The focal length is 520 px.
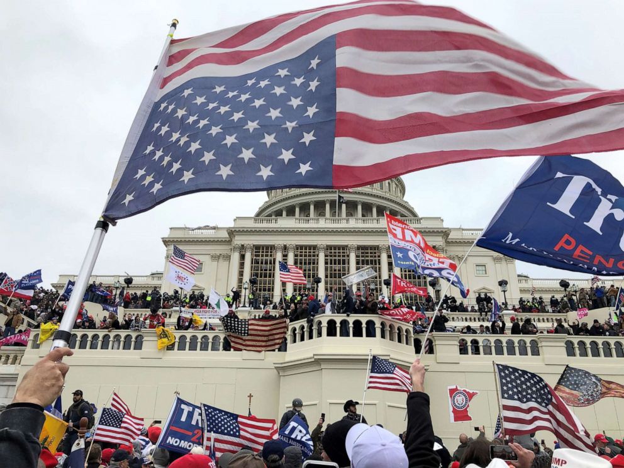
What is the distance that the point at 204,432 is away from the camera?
7.09m

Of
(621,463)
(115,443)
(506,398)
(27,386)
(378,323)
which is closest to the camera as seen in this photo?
(27,386)

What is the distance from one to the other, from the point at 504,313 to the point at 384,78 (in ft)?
107

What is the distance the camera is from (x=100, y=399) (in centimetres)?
1867

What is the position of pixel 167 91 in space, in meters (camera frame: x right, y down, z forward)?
(-2.09, -2.07, 7.60)

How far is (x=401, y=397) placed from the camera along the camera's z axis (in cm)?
1694

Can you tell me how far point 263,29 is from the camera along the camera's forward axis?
25.6ft

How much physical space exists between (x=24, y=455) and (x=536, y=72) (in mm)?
6872

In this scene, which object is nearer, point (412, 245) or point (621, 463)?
point (621, 463)

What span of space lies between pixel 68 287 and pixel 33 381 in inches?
1235

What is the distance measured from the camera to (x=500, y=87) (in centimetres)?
669

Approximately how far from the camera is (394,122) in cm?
660

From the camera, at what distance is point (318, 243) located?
57.7m

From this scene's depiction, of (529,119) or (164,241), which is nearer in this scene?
(529,119)

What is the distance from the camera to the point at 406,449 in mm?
3395

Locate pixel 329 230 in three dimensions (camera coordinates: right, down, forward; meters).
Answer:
(1.91, -0.38, 57.97)

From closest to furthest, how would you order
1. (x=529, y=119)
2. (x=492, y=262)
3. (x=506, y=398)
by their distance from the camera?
(x=529, y=119), (x=506, y=398), (x=492, y=262)

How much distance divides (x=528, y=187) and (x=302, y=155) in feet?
13.2

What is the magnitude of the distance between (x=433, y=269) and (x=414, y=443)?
1631 centimetres

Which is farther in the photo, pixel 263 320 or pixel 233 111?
pixel 263 320

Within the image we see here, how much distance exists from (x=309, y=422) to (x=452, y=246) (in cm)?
4633

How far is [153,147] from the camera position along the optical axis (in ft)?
22.7

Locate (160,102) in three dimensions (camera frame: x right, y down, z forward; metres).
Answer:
(-2.19, -1.90, 7.54)
